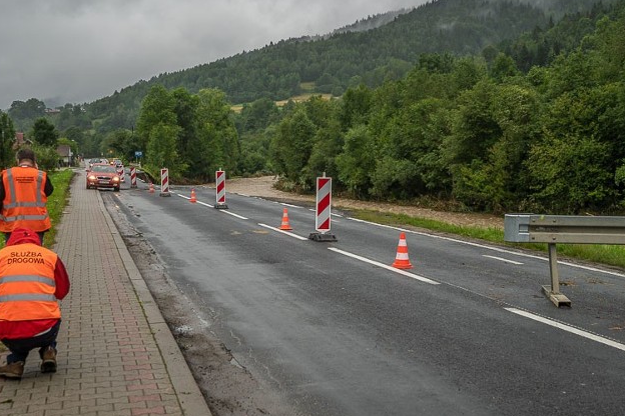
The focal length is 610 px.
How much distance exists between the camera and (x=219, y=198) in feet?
82.1

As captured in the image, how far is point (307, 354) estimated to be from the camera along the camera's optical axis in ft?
19.4

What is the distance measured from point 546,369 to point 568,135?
2267cm

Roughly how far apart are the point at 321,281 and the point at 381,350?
142 inches

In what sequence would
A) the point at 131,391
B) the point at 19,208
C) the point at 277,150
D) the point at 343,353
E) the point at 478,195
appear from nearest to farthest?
the point at 131,391
the point at 343,353
the point at 19,208
the point at 478,195
the point at 277,150

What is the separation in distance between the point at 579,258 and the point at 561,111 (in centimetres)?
1565

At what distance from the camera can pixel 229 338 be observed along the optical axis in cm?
653

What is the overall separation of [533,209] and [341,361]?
2398cm

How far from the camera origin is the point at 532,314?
7285 millimetres

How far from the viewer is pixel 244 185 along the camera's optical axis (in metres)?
63.1

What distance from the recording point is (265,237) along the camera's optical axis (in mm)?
15302

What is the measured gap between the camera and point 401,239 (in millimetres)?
11011

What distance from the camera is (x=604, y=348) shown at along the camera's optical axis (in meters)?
5.90

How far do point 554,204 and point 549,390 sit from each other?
77.4 feet

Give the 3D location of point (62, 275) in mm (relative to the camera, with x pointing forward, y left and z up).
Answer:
(5154, 2122, -574)

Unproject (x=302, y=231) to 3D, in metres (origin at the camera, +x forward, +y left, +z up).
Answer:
(16.87, 0.27, -0.65)

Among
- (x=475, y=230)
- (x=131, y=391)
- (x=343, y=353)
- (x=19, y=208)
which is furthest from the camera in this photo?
(x=475, y=230)

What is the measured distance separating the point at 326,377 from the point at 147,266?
21.5 feet

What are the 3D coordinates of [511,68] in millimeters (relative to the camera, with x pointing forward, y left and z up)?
(75974, -24738, 17404)

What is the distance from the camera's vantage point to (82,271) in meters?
9.85

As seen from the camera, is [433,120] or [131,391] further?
[433,120]

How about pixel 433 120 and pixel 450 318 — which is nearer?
pixel 450 318
